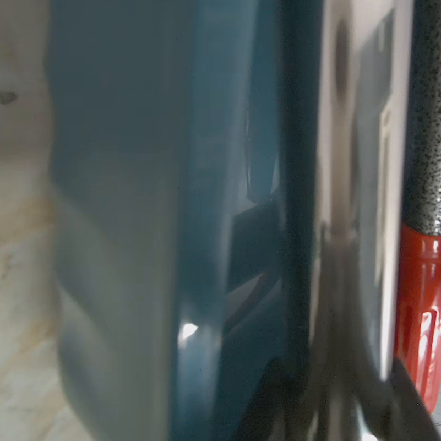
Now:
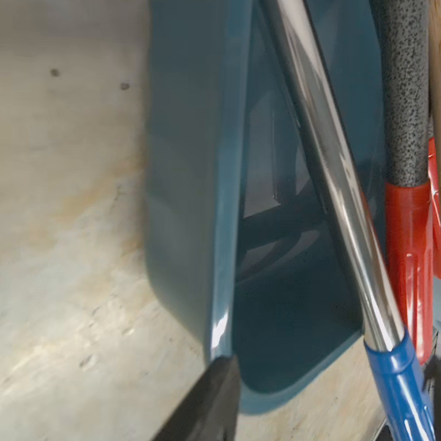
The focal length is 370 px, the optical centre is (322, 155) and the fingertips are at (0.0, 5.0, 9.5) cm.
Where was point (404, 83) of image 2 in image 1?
out of view
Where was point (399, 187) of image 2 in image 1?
[422, 234]
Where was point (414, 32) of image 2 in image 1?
out of view
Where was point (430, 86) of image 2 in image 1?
out of view
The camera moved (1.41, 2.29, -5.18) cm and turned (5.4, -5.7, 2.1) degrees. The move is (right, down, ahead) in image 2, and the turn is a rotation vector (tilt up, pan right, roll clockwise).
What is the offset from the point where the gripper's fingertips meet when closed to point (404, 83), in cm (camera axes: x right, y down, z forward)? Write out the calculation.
Same point in image 1: out of view, so can't triangulate
Depth by eye ≈ 17.5 cm
Right of the camera ≈ 3.9 cm
Down from the camera ≈ -3.2 cm
From the fingertips = (right, down, depth) − fingertips = (3.9, -3.2, 17.5) − (0.0, 5.0, 9.5) = (3.9, -8.2, 8.0) cm
Between the fingers? no
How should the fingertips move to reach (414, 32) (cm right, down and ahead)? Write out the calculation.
Same point in image 1: out of view, so can't triangulate
Depth by eye ≈ 16.8 cm
Right of the camera ≈ 4.2 cm
Down from the camera ≈ -5.3 cm
From the fingertips = (right, down, depth) − fingertips = (4.2, -5.3, 16.8) − (0.0, 5.0, 9.5) = (4.2, -10.3, 7.3) cm
Between the fingers? no
